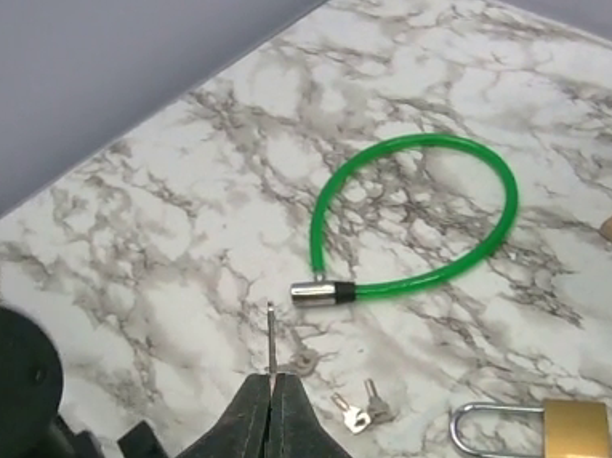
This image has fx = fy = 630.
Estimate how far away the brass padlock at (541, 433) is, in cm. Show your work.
Physical size ≈ 11.4 cm
Endpoints: (451, 425), (609, 440)
Apparent size = √((609 - 451)² + (440 - 425)²) = 159 px
Depth = focal length × physical size / apparent size = 630 × 11.4 / 159 = 45.2 cm
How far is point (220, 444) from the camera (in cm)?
9.9
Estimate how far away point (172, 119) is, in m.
0.776
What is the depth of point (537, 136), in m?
0.653
